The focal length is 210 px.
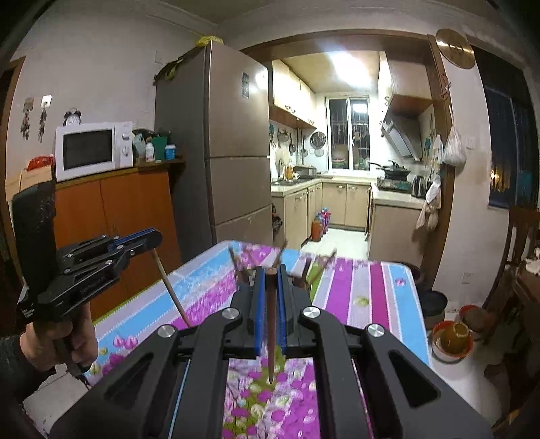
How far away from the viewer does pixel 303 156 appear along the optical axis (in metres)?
3.529

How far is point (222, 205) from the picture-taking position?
42.41 inches

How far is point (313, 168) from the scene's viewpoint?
10.066ft

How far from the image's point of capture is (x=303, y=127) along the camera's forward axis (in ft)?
10.437

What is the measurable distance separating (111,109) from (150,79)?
1.289 ft

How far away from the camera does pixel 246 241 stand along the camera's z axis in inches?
50.79

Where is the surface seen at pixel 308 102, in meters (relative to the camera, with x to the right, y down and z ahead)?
(0.587, -1.880, 2.810)

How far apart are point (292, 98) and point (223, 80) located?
5.381 feet

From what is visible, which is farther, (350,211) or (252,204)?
(350,211)

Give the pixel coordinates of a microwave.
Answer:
[90, 150]

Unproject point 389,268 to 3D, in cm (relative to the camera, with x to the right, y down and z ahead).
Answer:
(40.7, 15.6, 61.6)

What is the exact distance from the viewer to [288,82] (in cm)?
209.6

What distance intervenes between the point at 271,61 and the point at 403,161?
7.016ft

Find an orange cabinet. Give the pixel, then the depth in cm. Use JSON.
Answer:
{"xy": [114, 230], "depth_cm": 76.5}

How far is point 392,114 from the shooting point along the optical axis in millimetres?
1711

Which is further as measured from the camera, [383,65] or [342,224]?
[342,224]

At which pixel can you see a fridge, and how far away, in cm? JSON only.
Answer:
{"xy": [229, 152], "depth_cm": 105.6}

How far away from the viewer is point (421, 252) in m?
1.419

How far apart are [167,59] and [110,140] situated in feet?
3.222

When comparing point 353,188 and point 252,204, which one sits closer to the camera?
point 252,204
